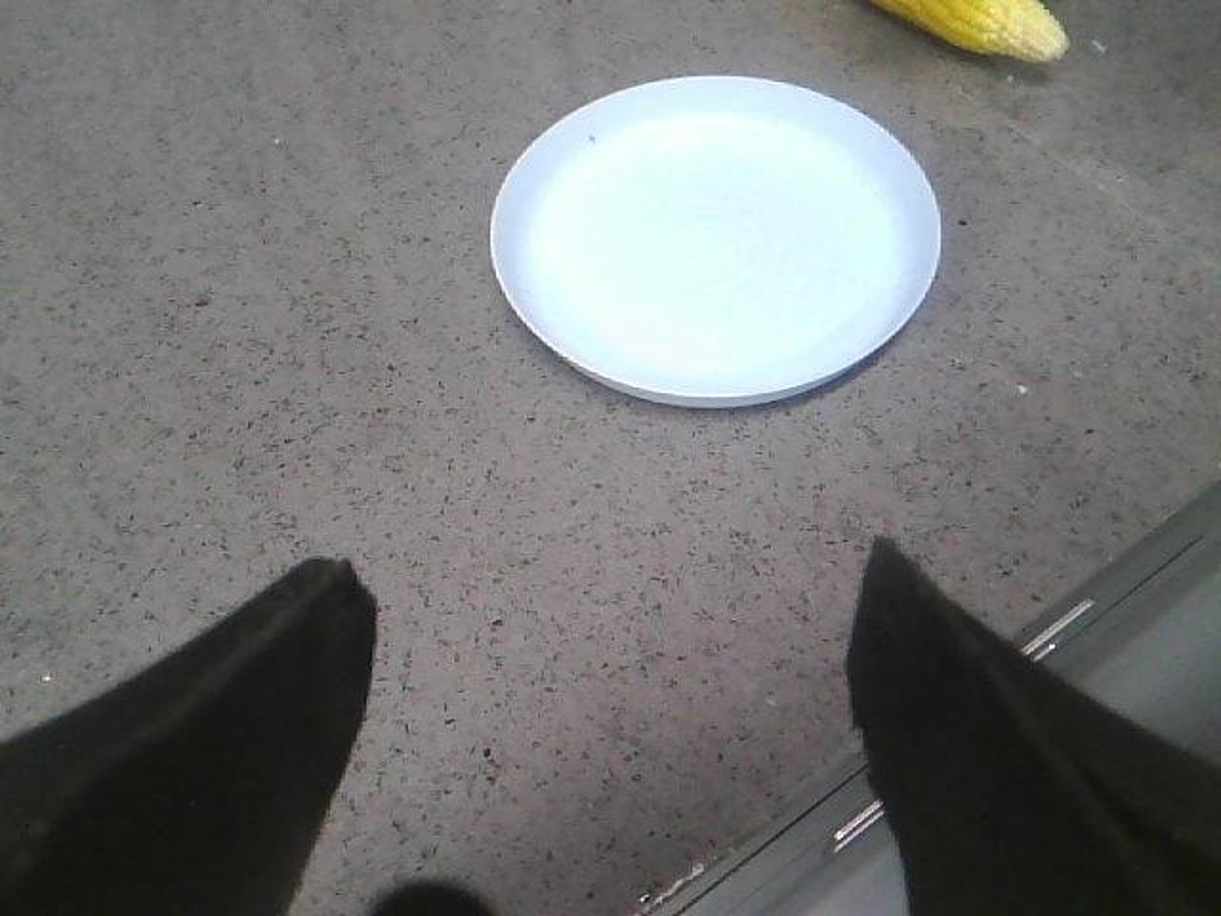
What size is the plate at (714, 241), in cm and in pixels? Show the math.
True size: about 18.2 cm
Opposite edges: (491, 243), (941, 243)
Size in pixels = 941 - 491 = 450 px
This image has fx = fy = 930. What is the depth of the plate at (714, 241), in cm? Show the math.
Depth = focal length * true size / size in pixels = 930 * 18.2 / 450 = 37.6 cm
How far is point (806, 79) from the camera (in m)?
0.464
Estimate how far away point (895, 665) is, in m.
0.103
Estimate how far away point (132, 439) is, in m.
0.364
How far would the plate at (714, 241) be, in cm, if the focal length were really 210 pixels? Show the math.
Depth = focal length * true size / size in pixels = 210 * 18.2 / 450 = 8.5 cm
